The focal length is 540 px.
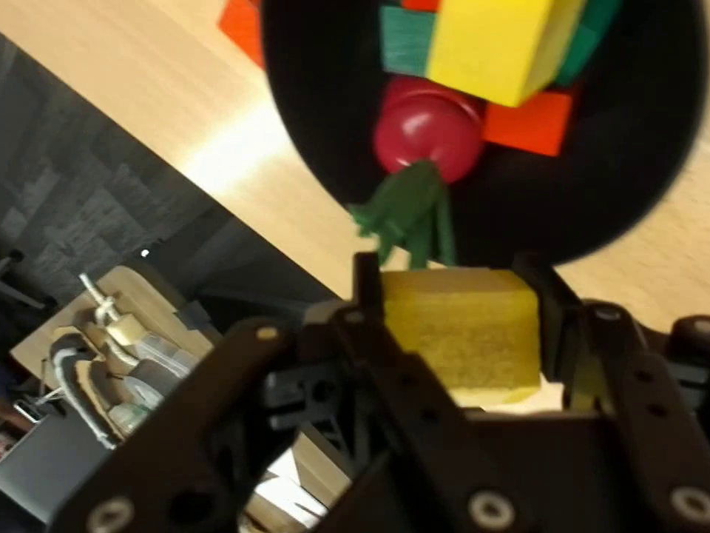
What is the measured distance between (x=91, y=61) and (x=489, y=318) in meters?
0.373

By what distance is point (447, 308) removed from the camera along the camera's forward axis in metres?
0.142

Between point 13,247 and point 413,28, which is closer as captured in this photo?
point 413,28

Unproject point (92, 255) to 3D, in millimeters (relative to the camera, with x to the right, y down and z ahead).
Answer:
(-1307, -53, 2731)

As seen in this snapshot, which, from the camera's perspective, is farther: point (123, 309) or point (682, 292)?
point (123, 309)

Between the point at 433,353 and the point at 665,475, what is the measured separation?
0.074m

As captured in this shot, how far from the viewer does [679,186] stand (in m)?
0.251

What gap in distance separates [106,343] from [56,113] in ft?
4.194

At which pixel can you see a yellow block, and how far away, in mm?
(467, 337), 142 mm

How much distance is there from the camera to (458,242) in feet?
0.814

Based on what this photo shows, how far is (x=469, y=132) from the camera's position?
0.238m

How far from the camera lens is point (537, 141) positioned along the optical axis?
0.229 meters

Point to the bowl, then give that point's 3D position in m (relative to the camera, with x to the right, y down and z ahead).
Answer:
[597, 215], at (0.094, -0.020, 0.209)

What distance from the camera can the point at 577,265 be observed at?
0.307m

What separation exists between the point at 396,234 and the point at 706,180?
0.153 m

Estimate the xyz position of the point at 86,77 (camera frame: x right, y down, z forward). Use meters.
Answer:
(-0.199, -0.140, 0.407)

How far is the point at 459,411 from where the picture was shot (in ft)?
0.282

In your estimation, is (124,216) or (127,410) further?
(124,216)

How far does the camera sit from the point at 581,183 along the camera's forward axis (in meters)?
0.219
